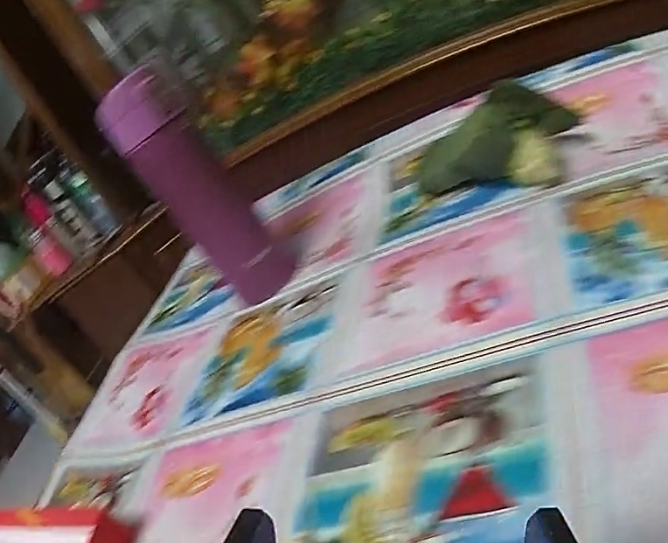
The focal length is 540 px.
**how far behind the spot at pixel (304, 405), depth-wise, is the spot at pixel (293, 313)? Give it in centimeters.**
10.9 cm

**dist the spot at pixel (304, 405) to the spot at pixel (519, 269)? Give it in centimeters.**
15.1 cm

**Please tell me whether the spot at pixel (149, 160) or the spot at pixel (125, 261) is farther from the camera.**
The spot at pixel (125, 261)

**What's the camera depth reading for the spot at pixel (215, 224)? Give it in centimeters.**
44.5 cm

